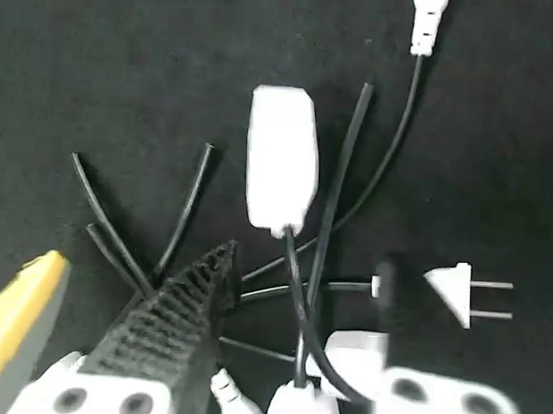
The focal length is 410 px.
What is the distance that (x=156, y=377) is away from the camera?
0.080 meters

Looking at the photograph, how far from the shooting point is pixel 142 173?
0.201 metres

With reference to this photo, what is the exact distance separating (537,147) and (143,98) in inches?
6.78

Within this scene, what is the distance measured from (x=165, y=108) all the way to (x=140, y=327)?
0.418ft

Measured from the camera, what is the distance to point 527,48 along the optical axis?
0.156 metres

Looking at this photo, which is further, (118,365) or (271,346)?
(271,346)

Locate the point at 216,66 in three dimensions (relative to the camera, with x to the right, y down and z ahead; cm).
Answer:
(-2.7, -6.4, 18.5)

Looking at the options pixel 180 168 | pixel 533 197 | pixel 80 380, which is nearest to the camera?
pixel 80 380

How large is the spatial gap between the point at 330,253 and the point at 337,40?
9.2 cm

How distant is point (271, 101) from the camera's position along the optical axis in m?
0.145

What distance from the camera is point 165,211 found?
20.1 cm

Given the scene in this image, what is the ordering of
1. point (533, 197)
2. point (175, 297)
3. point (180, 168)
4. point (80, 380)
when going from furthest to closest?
point (180, 168) → point (533, 197) → point (175, 297) → point (80, 380)

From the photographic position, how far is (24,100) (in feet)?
0.696

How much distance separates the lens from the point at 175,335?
9.1 centimetres

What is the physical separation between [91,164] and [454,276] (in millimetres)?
178

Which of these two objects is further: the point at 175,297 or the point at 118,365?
the point at 175,297

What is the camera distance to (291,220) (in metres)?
0.136

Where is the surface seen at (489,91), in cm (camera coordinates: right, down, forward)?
(8.4, -4.5, 16.1)

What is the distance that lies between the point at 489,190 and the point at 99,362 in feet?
0.500

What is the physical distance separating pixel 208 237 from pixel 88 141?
3.12 inches

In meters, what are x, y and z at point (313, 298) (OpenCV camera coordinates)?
(0.016, 0.040, 0.179)

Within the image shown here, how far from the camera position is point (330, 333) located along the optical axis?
189mm

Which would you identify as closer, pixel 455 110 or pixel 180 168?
pixel 455 110
